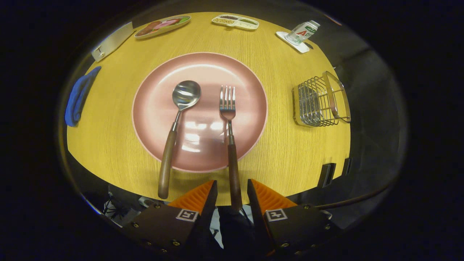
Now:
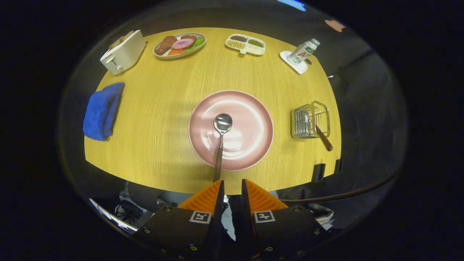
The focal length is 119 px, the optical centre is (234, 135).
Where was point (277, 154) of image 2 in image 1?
[273, 147]
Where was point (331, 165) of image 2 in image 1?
[340, 165]
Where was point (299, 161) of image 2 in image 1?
[305, 159]
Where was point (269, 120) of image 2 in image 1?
[261, 90]
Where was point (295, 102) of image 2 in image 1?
[298, 79]
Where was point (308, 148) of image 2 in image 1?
[316, 141]
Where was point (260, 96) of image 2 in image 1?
[248, 66]
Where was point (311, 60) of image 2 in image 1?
[313, 45]
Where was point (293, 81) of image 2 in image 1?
[294, 58]
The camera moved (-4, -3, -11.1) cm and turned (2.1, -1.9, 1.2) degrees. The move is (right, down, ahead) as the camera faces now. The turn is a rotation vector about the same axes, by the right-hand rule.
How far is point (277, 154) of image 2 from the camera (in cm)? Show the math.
Same point in image 1: (273, 147)
Lens distortion: small
Without the rotation = (273, 147) rotated by (-2.1, 1.9, -1.2) degrees = (278, 151)
Parallax in y = 151 − 154 = -3 px, too small to triangulate
Depth by eye ≈ 31.4 cm
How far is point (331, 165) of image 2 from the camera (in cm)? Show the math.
Same point in image 1: (340, 165)
Lens distortion: too large to triangulate
Depth by eye ≈ 36.6 cm
